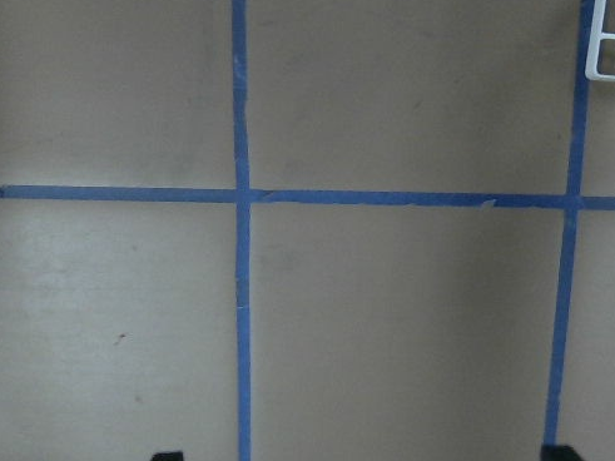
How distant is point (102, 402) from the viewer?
45.6 cm

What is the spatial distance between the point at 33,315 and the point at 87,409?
85 millimetres

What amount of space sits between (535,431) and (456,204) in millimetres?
189

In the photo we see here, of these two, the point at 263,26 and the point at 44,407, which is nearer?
the point at 263,26

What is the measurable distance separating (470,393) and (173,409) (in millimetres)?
231

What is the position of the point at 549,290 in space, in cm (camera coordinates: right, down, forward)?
(17.9, 4.4, 42.8)

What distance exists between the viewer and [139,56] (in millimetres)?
417

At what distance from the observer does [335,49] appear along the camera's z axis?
0.41m

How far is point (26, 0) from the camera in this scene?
415 mm

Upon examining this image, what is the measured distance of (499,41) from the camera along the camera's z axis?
0.41 metres

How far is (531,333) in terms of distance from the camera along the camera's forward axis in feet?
1.42

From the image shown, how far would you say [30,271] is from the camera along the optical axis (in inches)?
17.45

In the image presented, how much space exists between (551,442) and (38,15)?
49.4cm

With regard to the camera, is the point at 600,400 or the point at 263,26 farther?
the point at 600,400

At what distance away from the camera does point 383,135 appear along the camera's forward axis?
418mm

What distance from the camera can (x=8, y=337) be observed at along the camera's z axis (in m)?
0.45

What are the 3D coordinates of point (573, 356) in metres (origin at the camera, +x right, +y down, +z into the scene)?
(0.201, 0.095, 0.434)

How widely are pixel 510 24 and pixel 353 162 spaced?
0.14 meters

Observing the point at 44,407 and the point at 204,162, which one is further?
the point at 44,407

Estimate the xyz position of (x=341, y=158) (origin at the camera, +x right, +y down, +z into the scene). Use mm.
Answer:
(24, -52, 421)

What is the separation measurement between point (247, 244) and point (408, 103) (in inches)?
6.10
